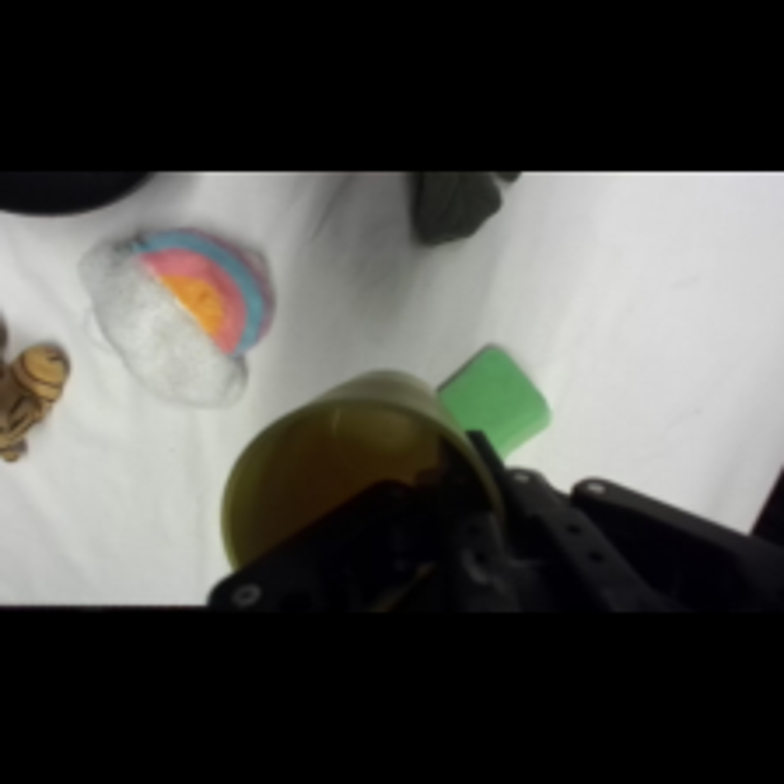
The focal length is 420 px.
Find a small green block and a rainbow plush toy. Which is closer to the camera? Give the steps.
Small green block: at (495, 397), depth ≈ 35.5 cm
Rainbow plush toy: at (183, 313), depth ≈ 26.0 cm
Compare the depths: 26.0 < 35.5
Answer: rainbow plush toy
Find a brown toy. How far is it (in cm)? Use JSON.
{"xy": [29, 397], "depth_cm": 30.2}
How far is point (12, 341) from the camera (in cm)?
30.4
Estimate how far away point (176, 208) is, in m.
0.29
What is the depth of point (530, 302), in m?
0.36
